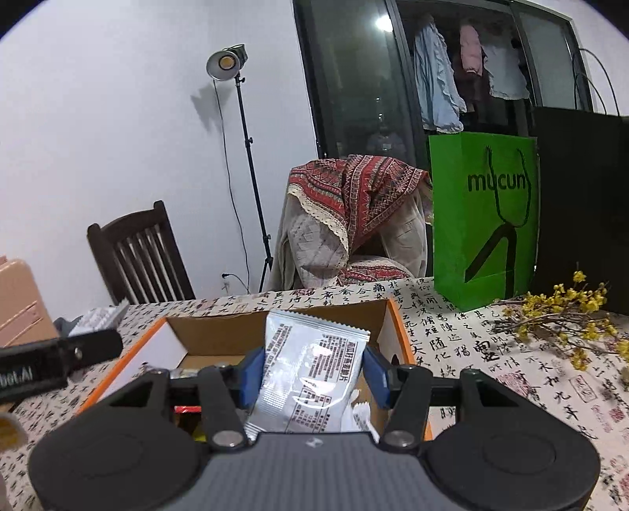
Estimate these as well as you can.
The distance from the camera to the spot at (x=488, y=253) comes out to 0.388 m.
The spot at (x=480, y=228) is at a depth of 0.371 m.
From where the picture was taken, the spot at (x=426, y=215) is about 1.109 m away.
